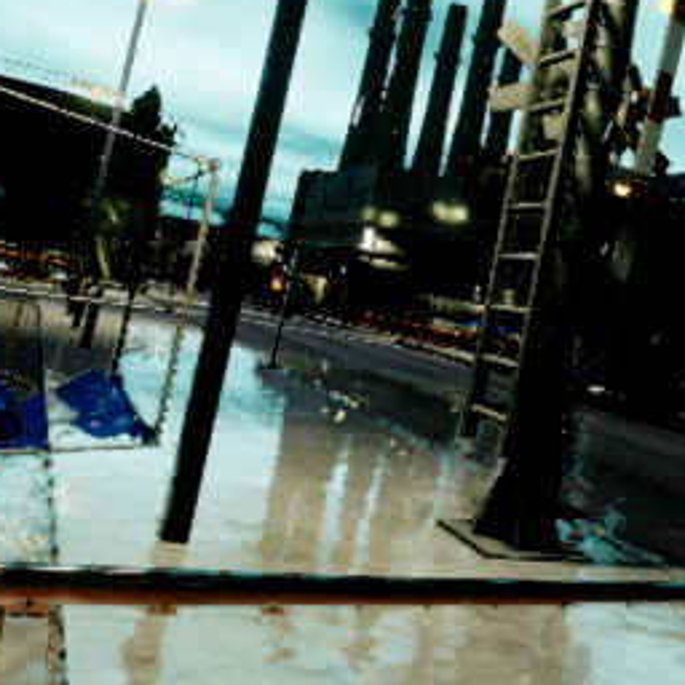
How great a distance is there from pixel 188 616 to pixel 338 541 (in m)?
2.09

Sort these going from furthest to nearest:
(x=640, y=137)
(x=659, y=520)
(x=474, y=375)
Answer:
(x=659, y=520), (x=640, y=137), (x=474, y=375)

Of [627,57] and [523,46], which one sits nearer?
[627,57]

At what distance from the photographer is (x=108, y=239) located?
216 feet

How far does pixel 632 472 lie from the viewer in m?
15.6

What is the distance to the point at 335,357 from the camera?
3290 centimetres

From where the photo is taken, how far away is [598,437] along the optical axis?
816 inches

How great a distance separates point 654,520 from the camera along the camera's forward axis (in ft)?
37.2

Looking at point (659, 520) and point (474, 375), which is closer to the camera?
point (474, 375)

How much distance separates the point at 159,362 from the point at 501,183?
11.2 meters

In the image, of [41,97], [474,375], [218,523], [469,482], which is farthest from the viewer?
[41,97]

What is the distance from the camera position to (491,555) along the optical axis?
710 cm

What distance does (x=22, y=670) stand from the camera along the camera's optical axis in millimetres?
4494

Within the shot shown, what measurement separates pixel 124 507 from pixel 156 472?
4.37ft

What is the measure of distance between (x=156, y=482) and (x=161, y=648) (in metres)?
3.50

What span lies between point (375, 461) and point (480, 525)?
3.35 metres

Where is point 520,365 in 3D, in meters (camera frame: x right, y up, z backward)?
(1.54, -0.18, -7.11)

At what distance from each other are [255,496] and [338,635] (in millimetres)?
3115

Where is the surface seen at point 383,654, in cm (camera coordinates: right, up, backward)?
(29, -170, -497)

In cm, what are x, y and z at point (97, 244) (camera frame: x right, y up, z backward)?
(-1641, 726, -6505)

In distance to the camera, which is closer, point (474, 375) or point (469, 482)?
point (474, 375)

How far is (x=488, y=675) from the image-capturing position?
484cm

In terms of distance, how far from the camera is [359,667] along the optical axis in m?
4.76
